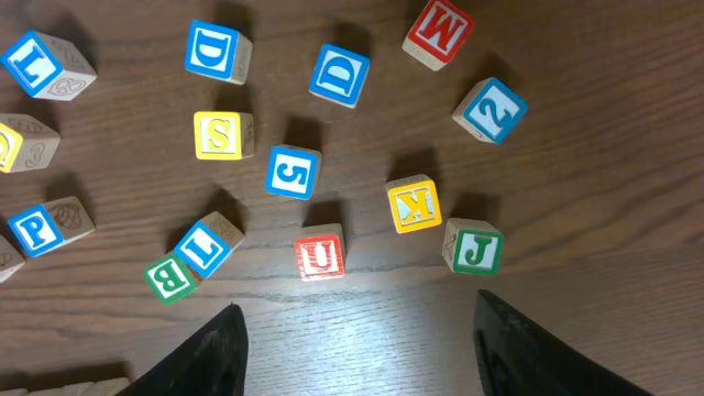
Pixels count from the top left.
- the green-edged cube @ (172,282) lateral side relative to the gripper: Left
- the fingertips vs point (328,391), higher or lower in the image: Higher
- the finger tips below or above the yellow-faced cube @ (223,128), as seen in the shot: Below
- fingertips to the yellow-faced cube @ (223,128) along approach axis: 15.1 centimeters
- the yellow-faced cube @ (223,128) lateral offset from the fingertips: 8.0 centimeters left
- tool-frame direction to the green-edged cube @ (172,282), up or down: Down
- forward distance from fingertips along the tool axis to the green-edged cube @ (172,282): 12.7 centimeters
